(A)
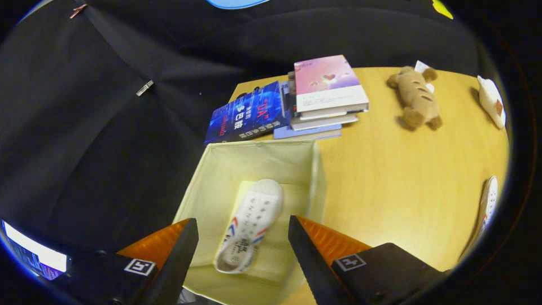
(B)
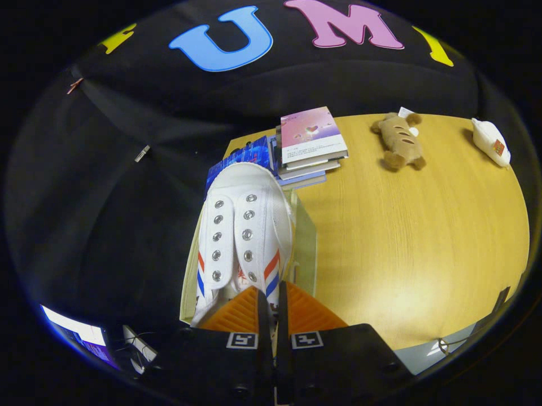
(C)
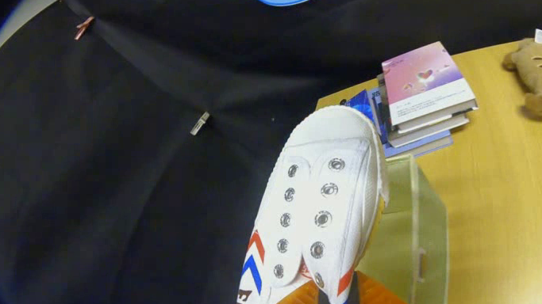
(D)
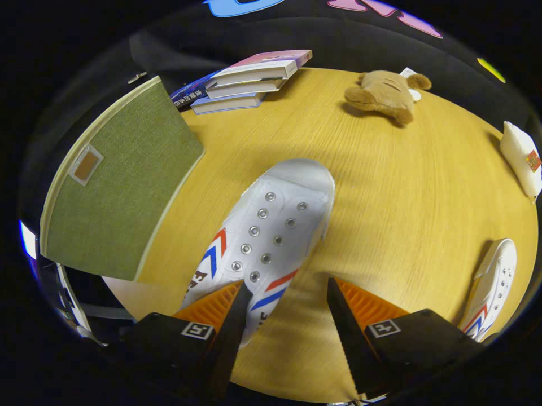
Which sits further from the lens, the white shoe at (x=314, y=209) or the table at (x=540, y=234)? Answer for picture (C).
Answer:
the table
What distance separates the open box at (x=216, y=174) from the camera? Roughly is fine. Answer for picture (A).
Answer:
approximately 36 centimeters
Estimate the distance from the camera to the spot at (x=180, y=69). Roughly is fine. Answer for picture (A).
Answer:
approximately 71 centimeters
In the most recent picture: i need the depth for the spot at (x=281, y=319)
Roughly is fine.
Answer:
approximately 15 centimeters
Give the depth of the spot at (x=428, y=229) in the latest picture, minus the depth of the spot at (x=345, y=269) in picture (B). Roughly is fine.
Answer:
-19 centimeters
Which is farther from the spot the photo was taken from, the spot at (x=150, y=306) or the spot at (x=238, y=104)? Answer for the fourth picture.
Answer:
the spot at (x=238, y=104)
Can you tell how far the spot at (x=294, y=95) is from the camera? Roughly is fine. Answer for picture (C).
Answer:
approximately 94 centimeters
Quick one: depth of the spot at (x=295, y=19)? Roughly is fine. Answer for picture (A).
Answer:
approximately 46 centimeters
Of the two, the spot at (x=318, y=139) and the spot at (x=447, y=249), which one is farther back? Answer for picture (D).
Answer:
the spot at (x=318, y=139)
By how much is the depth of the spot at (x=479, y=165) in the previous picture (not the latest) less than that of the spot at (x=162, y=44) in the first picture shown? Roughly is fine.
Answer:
24 centimeters
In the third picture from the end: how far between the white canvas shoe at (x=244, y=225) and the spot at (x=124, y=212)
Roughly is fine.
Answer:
approximately 81 centimeters
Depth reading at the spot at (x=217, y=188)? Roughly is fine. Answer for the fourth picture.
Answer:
approximately 25 centimeters
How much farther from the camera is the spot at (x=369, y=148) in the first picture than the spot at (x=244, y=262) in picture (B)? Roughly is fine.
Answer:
26 centimeters
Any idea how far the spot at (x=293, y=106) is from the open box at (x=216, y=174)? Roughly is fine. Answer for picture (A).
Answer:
approximately 26 centimeters
